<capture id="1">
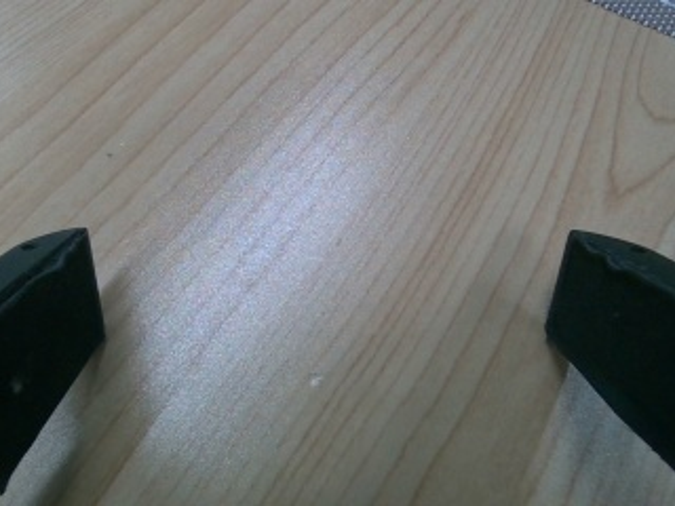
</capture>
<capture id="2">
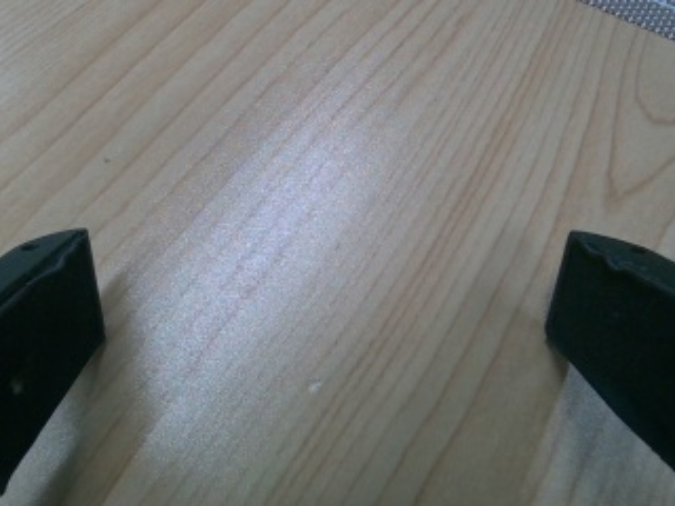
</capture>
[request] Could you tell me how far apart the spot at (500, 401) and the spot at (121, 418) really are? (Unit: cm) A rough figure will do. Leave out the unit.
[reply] 8
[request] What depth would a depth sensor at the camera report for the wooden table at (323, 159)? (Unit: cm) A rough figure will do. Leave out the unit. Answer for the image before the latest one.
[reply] 11
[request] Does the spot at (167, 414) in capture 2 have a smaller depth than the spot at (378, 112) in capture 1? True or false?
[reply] true
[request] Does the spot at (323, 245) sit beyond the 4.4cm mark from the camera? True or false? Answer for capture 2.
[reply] true
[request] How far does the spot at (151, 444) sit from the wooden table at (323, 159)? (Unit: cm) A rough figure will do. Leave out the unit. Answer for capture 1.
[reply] 7
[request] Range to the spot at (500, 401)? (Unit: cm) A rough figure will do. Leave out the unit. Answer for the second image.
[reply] 9
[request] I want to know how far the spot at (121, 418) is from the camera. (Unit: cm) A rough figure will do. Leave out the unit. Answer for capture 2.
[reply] 9
